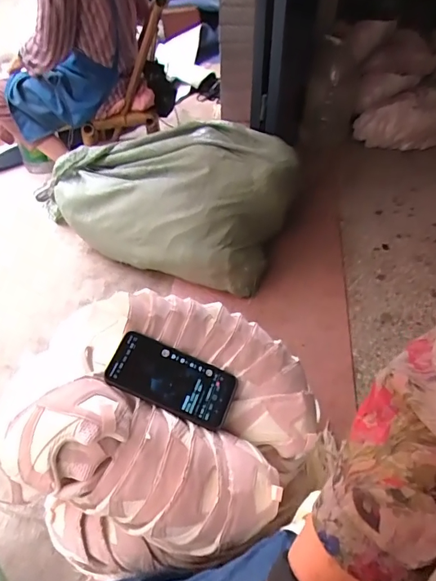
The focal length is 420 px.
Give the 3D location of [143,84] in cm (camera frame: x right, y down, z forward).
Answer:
(-28.6, -79.2, 162.5)

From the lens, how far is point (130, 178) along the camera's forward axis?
4.027 feet

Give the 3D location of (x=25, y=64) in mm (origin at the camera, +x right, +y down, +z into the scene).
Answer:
(-665, -780, 1462)

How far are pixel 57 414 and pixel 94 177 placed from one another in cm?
95.8

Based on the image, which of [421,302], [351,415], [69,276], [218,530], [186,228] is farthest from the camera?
[69,276]

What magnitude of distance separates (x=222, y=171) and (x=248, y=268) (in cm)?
26.8

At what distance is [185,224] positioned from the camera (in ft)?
3.572

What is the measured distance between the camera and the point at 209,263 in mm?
1125

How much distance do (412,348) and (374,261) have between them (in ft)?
3.582

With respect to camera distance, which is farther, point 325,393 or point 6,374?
point 6,374

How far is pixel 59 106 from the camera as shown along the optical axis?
152.5cm

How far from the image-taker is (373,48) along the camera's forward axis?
2108 millimetres

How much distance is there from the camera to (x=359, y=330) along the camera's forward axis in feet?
3.745

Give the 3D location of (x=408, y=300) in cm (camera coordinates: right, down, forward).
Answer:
(54.9, 2.8, 122.4)

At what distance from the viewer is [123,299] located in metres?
0.666

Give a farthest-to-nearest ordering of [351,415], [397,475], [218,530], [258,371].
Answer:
[351,415] > [258,371] > [218,530] > [397,475]

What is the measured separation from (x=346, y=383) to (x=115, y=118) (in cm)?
124.8

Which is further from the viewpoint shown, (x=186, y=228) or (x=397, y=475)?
(x=186, y=228)

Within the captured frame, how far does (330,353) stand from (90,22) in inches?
51.29

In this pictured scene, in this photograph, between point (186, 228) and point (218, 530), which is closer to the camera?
point (218, 530)

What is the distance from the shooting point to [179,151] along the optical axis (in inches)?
45.89

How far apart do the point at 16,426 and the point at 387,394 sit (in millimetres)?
410

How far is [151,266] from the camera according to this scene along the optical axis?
126.0 cm
